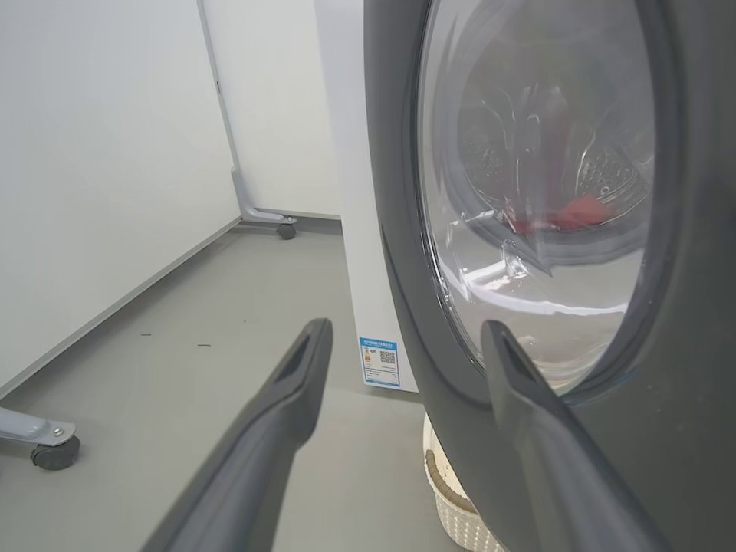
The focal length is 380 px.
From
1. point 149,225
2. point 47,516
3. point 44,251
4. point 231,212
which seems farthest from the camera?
point 231,212

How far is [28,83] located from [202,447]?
2.345 feet

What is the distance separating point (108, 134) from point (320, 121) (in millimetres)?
525

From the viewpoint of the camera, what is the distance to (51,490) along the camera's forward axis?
0.584 meters

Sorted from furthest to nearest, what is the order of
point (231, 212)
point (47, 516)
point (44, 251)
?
point (231, 212) > point (44, 251) > point (47, 516)

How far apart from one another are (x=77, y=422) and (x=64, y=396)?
0.099 meters

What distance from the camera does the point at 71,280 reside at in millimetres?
817

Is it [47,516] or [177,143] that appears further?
[177,143]

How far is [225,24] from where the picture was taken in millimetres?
1102

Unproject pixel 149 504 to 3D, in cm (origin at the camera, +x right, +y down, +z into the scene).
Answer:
(-31.9, 33.3, 55.0)

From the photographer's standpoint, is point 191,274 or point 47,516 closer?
point 47,516

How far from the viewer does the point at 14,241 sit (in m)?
0.711

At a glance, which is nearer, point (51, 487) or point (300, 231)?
point (51, 487)

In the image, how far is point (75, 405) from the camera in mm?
748

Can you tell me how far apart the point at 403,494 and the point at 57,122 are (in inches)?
36.29

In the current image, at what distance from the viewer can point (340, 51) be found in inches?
16.45

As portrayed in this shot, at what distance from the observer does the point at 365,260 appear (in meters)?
0.542

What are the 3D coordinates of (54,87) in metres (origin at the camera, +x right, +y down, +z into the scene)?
(-0.589, -0.357, 0.757)

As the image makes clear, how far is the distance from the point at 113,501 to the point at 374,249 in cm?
53.4

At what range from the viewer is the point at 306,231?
1.410 meters

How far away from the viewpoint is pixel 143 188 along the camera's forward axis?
97.5 cm

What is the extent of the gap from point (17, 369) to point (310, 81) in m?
0.952

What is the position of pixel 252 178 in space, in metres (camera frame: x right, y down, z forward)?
(-0.388, -0.326, 1.327)
